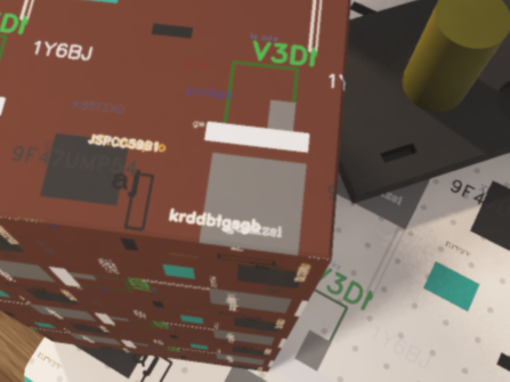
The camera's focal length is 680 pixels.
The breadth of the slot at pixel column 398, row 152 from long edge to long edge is 0.6 centimetres.
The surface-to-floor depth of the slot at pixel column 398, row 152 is 0.8 centimetres.
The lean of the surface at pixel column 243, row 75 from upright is 90 deg.
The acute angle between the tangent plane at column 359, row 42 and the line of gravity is 90 deg.
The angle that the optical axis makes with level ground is 70 deg.
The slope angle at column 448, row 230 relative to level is 0 deg.
